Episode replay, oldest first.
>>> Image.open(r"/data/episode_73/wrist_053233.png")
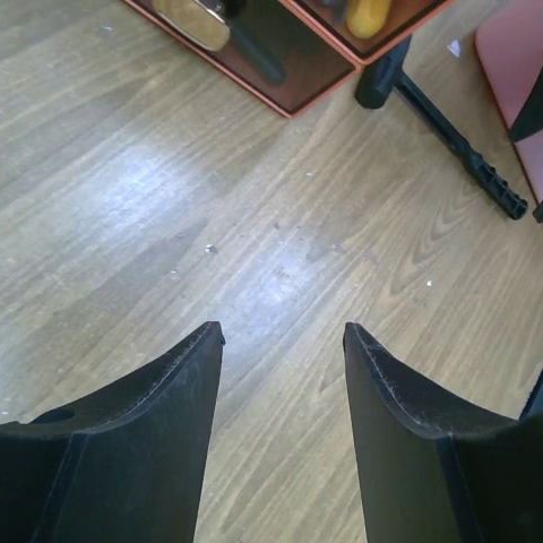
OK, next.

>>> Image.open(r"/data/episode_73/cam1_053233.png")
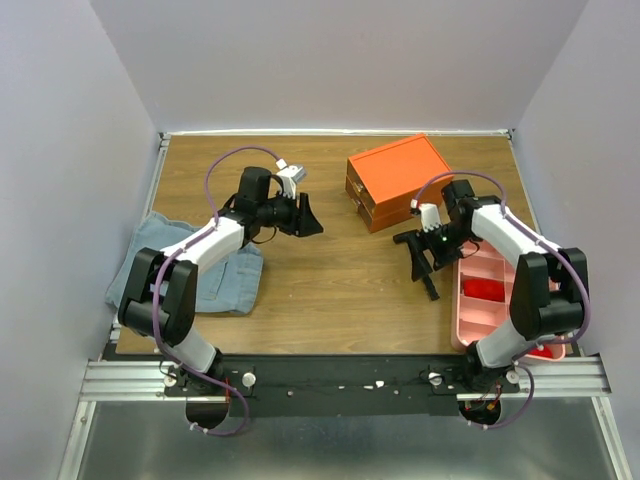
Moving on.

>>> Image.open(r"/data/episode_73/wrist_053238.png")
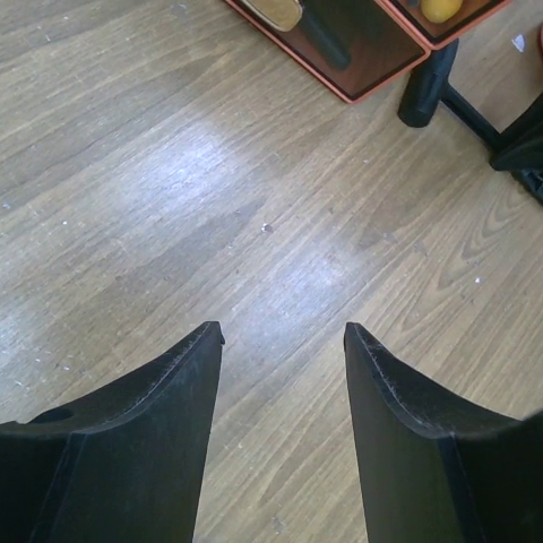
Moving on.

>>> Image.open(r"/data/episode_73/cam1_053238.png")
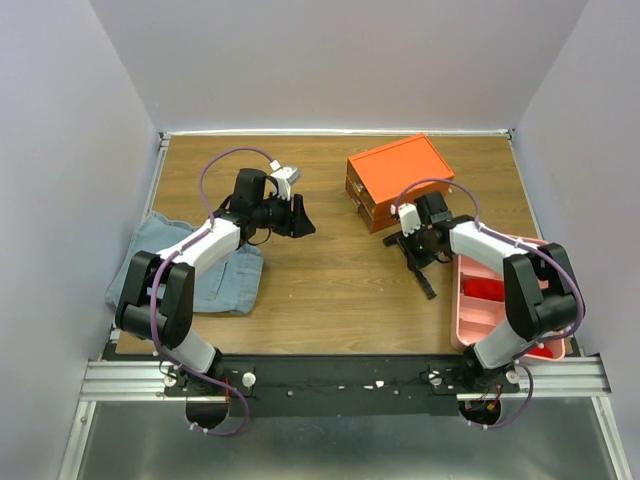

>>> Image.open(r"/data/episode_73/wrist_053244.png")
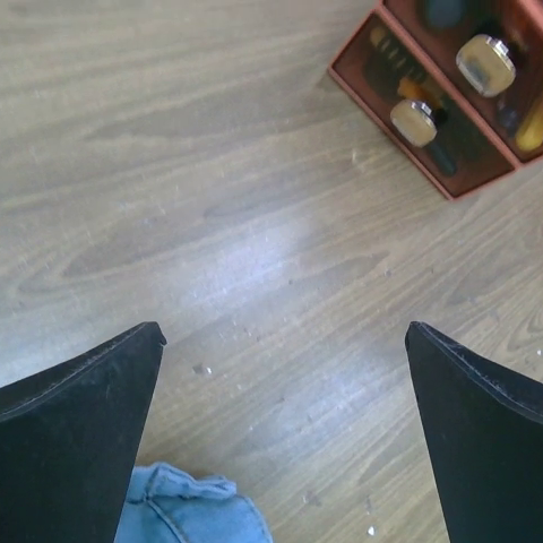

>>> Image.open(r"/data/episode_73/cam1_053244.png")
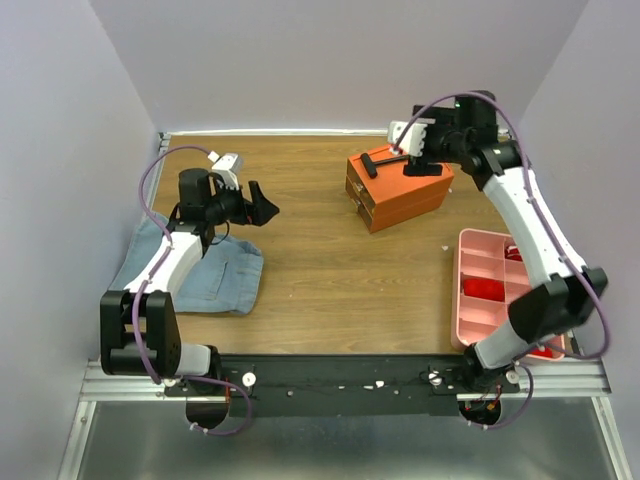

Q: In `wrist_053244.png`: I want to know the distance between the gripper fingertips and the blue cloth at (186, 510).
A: 13.8 centimetres
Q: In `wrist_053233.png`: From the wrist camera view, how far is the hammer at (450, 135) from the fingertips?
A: 28.9 centimetres
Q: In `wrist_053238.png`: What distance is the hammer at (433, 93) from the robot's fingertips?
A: 24.0 centimetres
